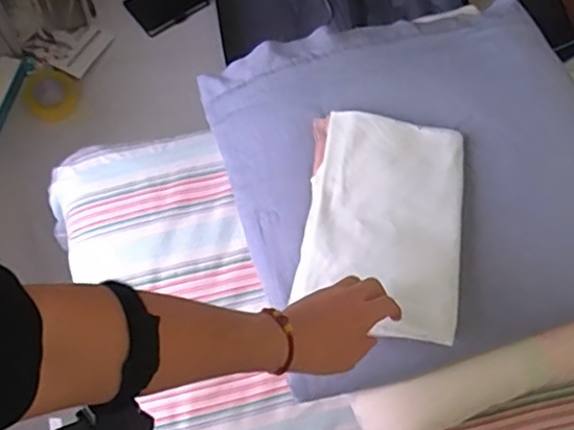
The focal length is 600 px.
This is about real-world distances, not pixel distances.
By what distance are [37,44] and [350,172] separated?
124.3 cm

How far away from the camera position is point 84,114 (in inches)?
65.20

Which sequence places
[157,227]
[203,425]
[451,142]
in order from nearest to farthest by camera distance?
[451,142]
[203,425]
[157,227]

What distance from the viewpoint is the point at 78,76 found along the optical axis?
1656 mm

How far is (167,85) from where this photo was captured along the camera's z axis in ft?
5.65

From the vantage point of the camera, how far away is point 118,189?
1044 millimetres

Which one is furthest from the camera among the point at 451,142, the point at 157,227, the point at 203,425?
the point at 157,227

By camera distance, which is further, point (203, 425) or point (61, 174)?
point (61, 174)

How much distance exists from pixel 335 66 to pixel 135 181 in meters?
0.42

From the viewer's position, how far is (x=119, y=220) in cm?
101.8

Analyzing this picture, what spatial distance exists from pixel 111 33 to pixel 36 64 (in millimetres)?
229

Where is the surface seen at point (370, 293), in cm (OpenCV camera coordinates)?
(8.4, 7.9, 60.5)

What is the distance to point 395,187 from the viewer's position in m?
0.76

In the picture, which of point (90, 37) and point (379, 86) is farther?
point (90, 37)

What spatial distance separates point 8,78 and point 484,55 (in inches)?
49.09

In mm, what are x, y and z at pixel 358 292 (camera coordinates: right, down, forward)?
(71, 78, 599)

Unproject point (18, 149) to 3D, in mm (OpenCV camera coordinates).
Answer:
(-727, -177, 1577)

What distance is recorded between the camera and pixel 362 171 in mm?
768

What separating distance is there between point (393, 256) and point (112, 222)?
1.712 feet

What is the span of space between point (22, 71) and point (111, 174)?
75.6 cm

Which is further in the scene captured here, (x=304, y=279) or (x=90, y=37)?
(x=90, y=37)

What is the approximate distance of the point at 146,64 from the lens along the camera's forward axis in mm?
1727

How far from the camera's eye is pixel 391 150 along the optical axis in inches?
30.65
